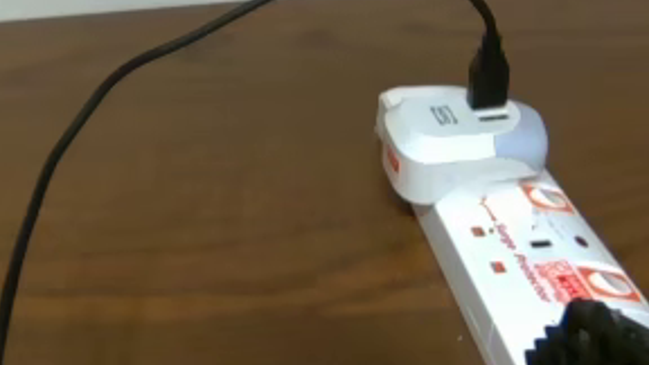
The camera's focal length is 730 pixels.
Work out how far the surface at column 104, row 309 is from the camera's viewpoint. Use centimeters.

roughly 32.6 cm

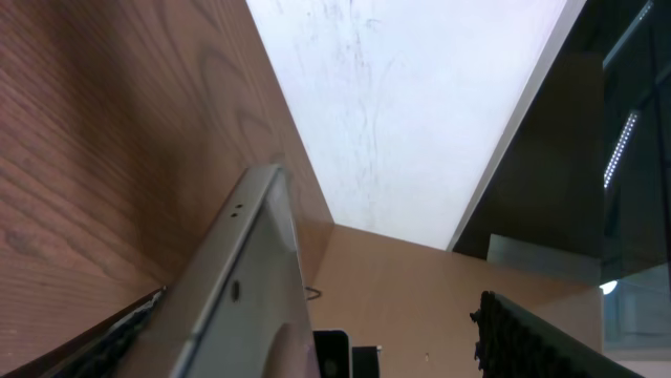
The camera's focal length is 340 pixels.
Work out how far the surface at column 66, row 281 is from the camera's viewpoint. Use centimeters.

roughly 28.7 cm

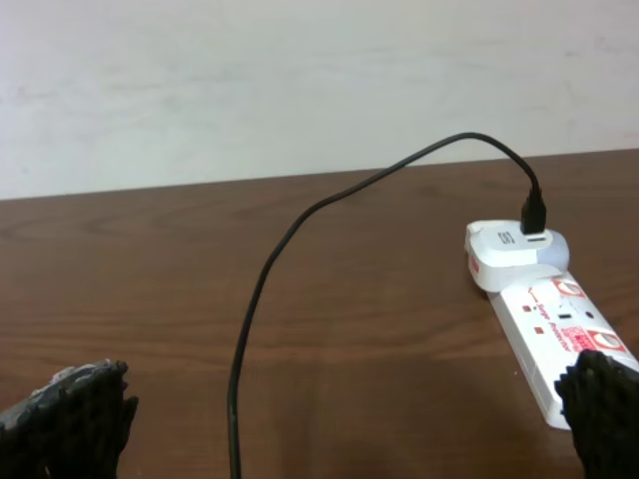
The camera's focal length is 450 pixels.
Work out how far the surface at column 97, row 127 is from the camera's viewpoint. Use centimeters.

roughly 60.4 cm

